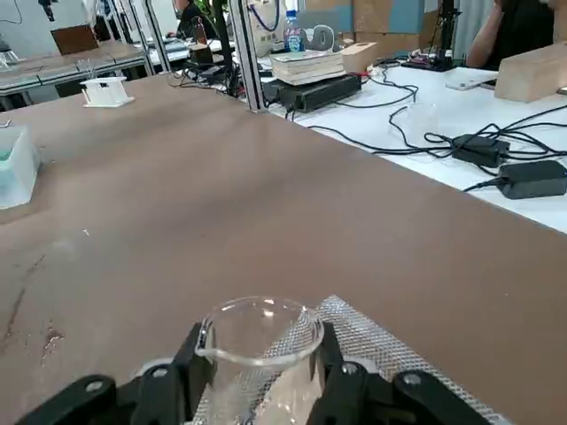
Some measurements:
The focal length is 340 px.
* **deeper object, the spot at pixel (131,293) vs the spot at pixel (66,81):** spot at pixel (66,81)
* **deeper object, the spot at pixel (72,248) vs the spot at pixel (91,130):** spot at pixel (91,130)
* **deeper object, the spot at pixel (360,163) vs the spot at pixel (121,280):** spot at pixel (360,163)
